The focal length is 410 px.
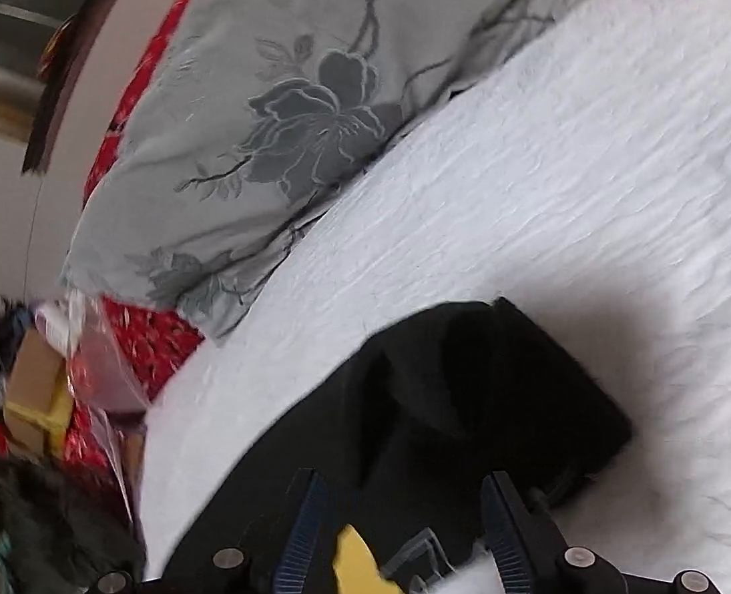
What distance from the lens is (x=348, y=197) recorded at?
407 mm

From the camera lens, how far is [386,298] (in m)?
0.282

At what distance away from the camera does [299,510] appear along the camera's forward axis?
0.088 metres

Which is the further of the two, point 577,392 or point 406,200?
point 406,200

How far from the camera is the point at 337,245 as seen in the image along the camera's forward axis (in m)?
0.372

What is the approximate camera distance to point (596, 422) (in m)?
0.136

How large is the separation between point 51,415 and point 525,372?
115.7 centimetres

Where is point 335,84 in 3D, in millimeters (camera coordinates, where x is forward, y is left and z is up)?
(322, 28, 184)

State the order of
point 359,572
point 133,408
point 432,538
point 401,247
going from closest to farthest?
point 432,538
point 359,572
point 401,247
point 133,408

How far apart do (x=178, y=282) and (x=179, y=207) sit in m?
0.127

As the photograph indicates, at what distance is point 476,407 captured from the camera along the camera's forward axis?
0.173 metres

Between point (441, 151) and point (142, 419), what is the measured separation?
33.99 inches

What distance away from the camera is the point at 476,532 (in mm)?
160

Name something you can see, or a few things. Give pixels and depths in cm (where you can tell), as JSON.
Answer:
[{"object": "yellow tag", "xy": [362, 588], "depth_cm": 19.7}, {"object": "cardboard box", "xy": [32, 380]}]

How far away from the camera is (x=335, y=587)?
0.213 metres

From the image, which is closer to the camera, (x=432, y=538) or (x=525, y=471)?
(x=525, y=471)

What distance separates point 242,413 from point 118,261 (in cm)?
23.5

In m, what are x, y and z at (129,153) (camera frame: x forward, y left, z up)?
(0.358, 0.241, 0.157)
